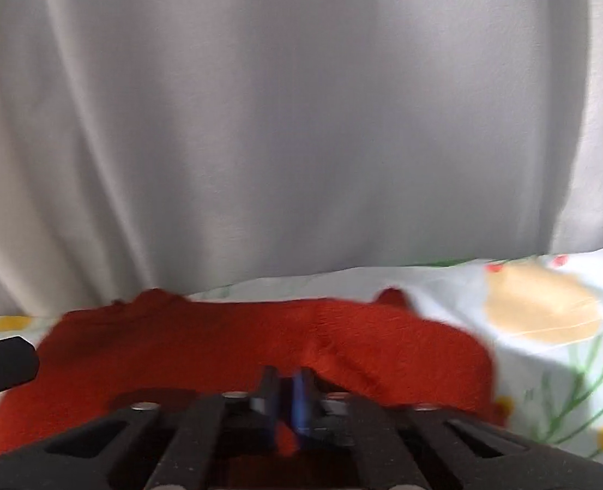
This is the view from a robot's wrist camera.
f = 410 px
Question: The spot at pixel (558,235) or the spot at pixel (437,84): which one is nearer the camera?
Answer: the spot at pixel (437,84)

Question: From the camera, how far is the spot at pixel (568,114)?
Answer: ~24.7 cm

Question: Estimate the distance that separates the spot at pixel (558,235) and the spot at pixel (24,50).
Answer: ~46.3 cm

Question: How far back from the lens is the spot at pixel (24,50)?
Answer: ~23.6 cm

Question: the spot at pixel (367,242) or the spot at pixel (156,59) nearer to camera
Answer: the spot at pixel (156,59)

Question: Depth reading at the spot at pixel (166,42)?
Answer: ~24.3 cm

